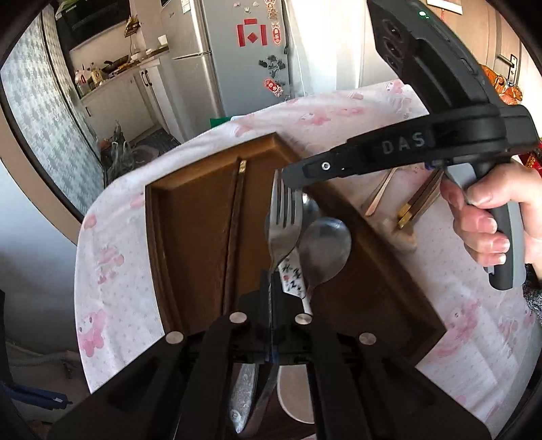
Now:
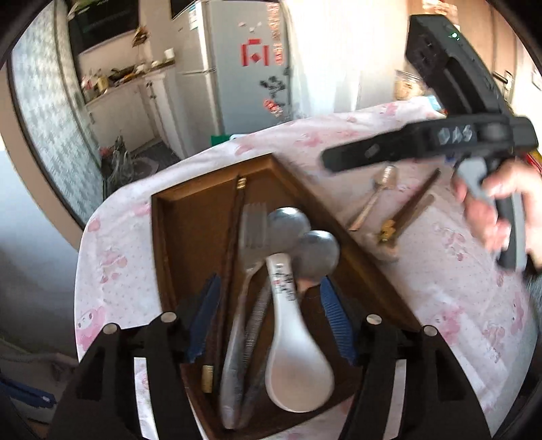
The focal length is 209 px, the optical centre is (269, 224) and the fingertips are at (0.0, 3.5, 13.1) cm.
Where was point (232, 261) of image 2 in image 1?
[235, 255]
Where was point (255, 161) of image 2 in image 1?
[257, 142]
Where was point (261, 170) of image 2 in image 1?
[264, 151]
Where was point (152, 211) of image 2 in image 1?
[146, 202]
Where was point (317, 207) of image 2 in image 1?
[327, 190]
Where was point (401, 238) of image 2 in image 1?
[418, 225]
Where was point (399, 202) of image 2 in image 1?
[413, 184]
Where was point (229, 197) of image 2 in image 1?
[229, 182]
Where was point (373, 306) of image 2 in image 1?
[391, 300]
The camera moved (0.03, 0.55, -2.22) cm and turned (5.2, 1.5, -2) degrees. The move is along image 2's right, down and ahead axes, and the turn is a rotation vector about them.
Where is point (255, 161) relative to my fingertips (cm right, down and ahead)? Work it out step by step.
Same point in image 1: (257, 142)
Lens distortion: small
With the camera's turn undone = (257, 142) rotated by (-5.2, -1.5, 2) degrees = (254, 163)
Disparity in y = 163 - 161 = 2 px, too small to triangulate
Depth by eye ≈ 27.3 cm
Right of the camera ≈ -1.8 cm
Down from the camera ≈ -8.5 cm
From the fingertips = (right, down, depth) - fingertips = (-1.8, -8.5, 27.3) - (0.0, 3.5, 13.1) = (-1.8, -12.0, 14.2) cm
Between the fingers? no
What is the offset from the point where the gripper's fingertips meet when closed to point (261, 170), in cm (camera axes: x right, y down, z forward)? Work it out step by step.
Same point in image 1: (264, 151)
Lens distortion: small
With the camera's turn undone = (264, 151) rotated by (-5.2, -1.5, 2) degrees = (261, 171)
Disparity in y = 171 - 170 = 1 px, too small to triangulate
Depth by eye ≈ 27.9 cm
Right of the camera ≈ -1.1 cm
Down from the camera ≈ -7.4 cm
From the fingertips = (right, down, depth) - fingertips = (-1.1, -7.4, 27.9) - (0.0, 3.5, 13.1) = (-1.1, -10.9, 14.8) cm
Between the fingers? no
